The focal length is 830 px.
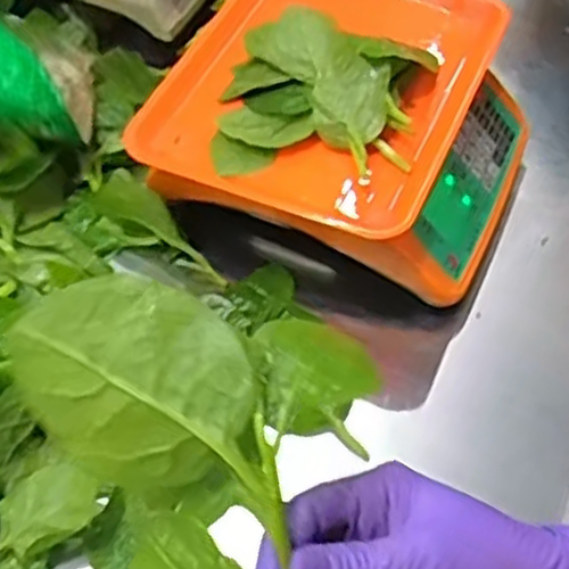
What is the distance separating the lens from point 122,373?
0.983 feet

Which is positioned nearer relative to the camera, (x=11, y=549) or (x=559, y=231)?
(x=11, y=549)

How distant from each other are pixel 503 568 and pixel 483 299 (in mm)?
393

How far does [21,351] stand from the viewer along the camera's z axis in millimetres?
306

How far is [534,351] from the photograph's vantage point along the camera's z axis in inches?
26.04

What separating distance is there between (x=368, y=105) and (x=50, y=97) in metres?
0.249

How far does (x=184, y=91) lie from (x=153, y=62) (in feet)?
0.666

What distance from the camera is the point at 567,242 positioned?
28.27 inches

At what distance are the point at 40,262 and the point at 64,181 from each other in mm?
104

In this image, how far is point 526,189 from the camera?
2.422 ft

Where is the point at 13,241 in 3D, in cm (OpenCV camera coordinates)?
(-21.1, -3.3, 68.4)

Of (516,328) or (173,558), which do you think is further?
(516,328)

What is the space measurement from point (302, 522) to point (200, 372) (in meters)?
0.073

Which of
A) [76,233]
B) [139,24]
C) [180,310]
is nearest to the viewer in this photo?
[180,310]

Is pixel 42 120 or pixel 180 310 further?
pixel 42 120

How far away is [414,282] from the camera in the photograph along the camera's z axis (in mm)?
653

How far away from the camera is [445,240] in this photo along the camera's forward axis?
663 millimetres

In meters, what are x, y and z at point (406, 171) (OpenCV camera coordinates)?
(0.094, -0.086, 0.622)

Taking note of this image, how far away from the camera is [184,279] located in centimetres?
73.0

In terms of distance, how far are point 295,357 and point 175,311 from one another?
0.048 meters

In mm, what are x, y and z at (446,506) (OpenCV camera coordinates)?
(66, 90, 327)

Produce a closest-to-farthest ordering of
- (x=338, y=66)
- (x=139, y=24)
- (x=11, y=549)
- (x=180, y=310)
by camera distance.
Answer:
1. (x=180, y=310)
2. (x=11, y=549)
3. (x=338, y=66)
4. (x=139, y=24)

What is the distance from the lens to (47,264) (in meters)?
0.662
